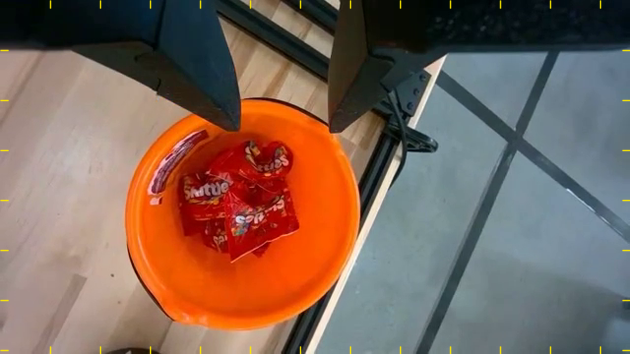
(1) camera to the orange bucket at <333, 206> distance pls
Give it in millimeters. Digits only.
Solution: 273
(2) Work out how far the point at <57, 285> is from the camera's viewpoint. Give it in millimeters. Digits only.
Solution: 305
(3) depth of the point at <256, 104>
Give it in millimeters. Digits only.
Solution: 225
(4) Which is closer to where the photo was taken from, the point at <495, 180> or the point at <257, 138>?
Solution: point at <257, 138>
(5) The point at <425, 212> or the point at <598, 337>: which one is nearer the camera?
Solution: point at <425, 212>
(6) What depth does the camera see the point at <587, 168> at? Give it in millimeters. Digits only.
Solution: 1855
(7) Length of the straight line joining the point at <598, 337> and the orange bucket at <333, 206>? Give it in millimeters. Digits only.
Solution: 2674
